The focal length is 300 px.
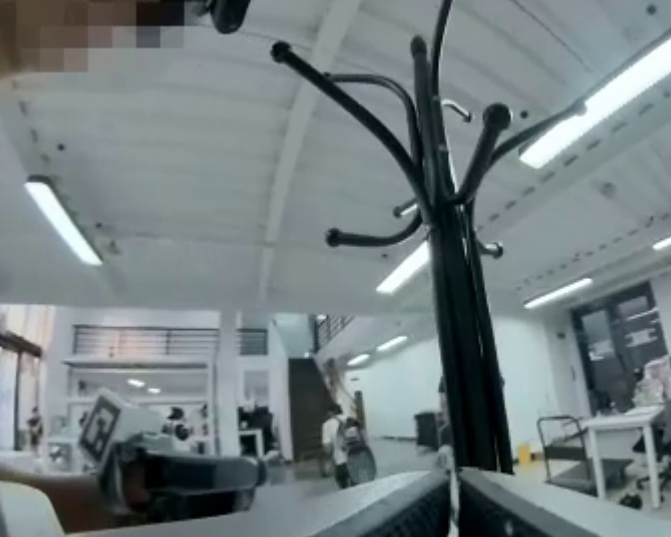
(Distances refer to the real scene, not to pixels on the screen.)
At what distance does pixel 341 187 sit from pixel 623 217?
124.57 inches

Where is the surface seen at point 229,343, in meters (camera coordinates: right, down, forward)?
(-1.457, 0.956, 4.159)

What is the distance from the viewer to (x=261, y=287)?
400.4cm

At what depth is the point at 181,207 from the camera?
282.6 centimetres

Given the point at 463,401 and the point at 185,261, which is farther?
the point at 185,261

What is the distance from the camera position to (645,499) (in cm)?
103.5

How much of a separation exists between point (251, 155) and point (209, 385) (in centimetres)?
297.2

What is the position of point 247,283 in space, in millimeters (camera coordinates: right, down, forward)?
(-1194, 184, 4304)

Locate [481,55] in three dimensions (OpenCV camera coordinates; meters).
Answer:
(0.701, -1.242, 1.435)

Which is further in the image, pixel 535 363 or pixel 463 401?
pixel 535 363

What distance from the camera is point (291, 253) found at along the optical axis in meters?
3.567

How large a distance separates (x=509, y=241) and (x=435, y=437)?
133.98 inches

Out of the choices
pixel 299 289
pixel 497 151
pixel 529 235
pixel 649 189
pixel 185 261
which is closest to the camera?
pixel 497 151

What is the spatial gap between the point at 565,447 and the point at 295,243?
3.385 metres

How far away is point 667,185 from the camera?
1836 mm

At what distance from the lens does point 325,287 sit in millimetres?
4458

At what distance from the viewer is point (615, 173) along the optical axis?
6.357 ft

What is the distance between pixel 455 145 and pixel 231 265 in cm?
283.4

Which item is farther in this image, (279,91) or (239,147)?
(239,147)

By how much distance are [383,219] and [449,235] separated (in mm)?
2774

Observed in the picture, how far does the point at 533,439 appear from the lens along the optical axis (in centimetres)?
329.0

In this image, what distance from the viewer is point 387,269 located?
397.0 cm

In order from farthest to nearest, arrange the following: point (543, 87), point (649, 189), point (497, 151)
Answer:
point (649, 189) > point (543, 87) > point (497, 151)
